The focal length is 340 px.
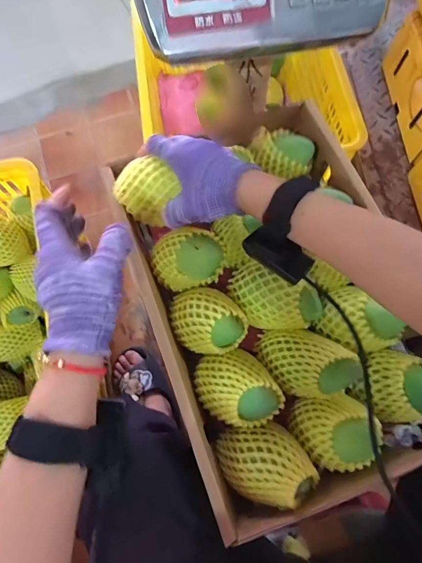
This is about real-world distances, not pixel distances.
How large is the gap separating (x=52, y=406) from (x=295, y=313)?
0.799ft

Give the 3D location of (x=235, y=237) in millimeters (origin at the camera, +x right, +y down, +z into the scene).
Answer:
(28, -50, 391)

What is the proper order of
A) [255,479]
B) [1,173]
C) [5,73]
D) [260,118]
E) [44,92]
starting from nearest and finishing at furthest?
[255,479], [260,118], [1,173], [44,92], [5,73]

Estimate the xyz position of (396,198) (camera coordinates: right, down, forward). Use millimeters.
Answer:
(377, -169, 691)

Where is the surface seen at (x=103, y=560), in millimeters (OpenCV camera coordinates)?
(-88, 228, 278)

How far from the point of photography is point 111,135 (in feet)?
3.302

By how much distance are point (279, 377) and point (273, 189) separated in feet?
0.646

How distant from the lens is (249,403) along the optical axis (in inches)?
12.85

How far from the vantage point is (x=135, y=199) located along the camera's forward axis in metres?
0.370

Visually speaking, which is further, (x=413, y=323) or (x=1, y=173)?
(x=1, y=173)

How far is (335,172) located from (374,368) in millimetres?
227

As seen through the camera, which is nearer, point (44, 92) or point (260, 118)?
point (260, 118)

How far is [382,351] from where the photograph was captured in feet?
1.213

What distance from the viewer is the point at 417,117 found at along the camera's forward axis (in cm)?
67.4

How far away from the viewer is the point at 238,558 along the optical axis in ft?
1.059

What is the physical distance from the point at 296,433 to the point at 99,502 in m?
0.196

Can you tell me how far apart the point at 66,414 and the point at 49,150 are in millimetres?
960

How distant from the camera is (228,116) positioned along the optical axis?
46.2cm

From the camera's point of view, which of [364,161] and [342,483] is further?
[364,161]

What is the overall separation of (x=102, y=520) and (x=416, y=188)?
0.733 meters

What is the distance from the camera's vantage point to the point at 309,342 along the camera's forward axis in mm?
364

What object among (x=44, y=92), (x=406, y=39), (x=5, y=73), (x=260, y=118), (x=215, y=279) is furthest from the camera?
(x=5, y=73)

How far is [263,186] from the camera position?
31.3cm
